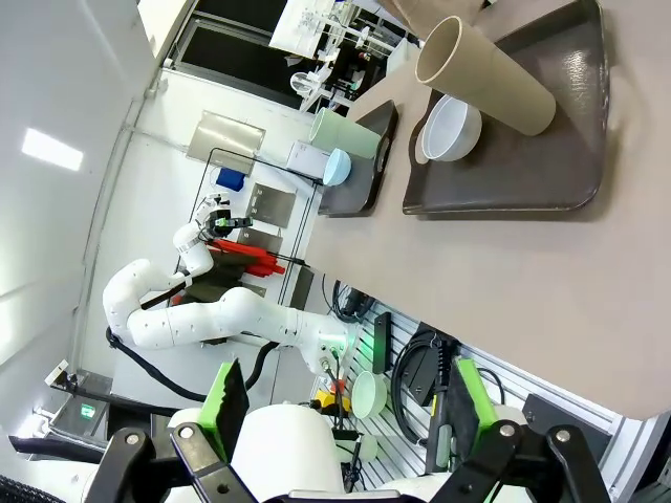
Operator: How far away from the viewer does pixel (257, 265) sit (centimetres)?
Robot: about 417 cm
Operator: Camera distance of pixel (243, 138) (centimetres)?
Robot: about 406 cm
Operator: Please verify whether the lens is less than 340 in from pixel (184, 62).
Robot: yes
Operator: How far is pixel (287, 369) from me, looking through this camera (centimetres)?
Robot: about 412 cm
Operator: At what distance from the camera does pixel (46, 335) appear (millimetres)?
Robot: about 2642 mm
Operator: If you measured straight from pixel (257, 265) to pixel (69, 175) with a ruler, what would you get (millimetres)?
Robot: about 2239 mm
